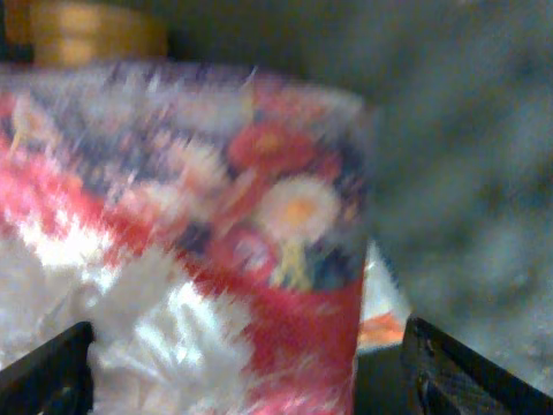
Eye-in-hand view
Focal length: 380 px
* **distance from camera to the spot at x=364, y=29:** 12.2 centimeters
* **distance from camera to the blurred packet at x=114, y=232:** 8.8 centimeters
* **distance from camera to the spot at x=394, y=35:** 11.8 centimeters
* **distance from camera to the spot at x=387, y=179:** 13.0 centimeters
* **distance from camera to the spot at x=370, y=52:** 12.2 centimeters
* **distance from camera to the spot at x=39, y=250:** 9.0 centimeters
